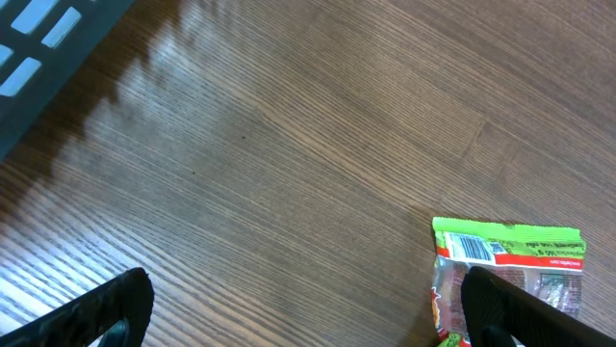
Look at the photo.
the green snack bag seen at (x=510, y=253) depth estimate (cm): 26
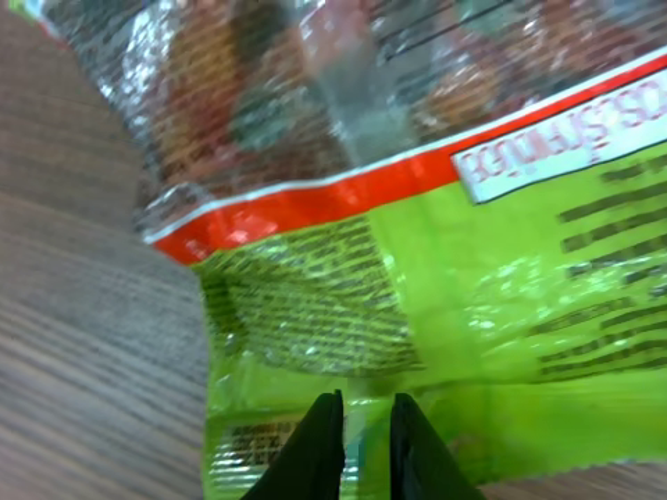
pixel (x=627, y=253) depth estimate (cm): 7
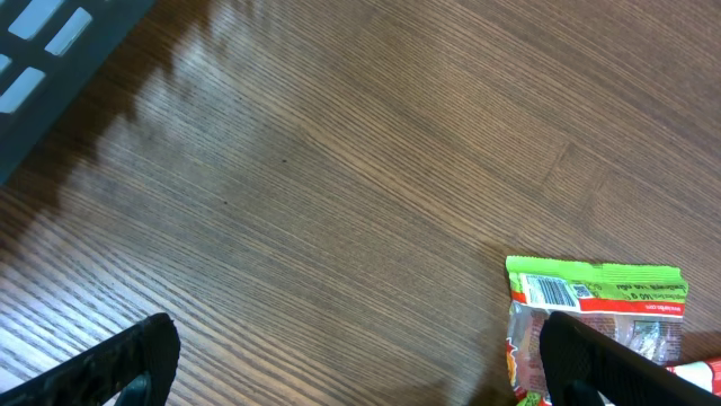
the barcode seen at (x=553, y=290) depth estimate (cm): 25
